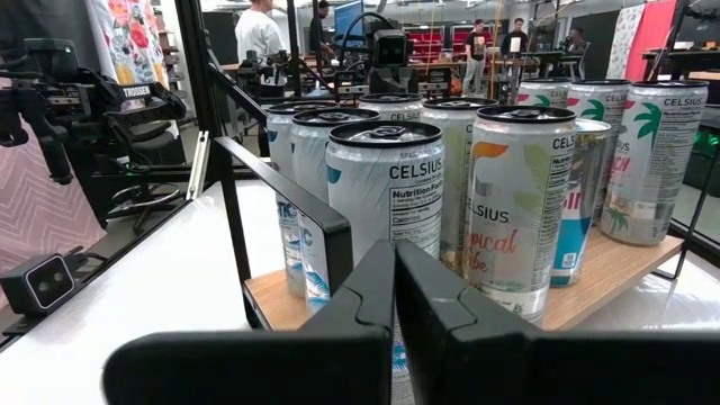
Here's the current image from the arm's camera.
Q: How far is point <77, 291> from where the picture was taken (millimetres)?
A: 413 mm
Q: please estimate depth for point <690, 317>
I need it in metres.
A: 0.321 m
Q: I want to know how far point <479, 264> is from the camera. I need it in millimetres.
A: 242 mm
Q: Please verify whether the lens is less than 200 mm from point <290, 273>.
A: No
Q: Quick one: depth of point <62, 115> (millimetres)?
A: 732 mm
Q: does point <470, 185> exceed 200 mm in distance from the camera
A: Yes
